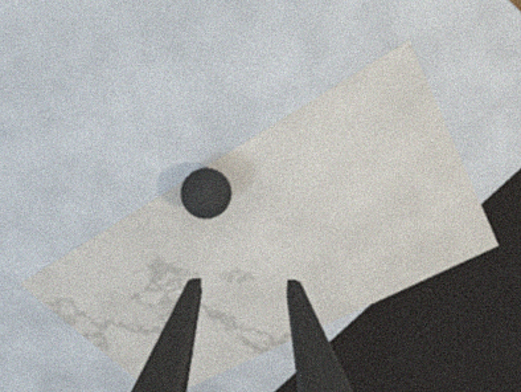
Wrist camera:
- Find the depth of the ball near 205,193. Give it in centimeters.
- It's 29.2 centimeters away.
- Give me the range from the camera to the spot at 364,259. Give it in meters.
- That's 0.388 meters.
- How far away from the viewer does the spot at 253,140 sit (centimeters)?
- 31.7 centimeters from the camera.
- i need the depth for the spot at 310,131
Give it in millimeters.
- About 316 millimeters.
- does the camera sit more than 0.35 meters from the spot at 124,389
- Yes.
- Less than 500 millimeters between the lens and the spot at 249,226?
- Yes.
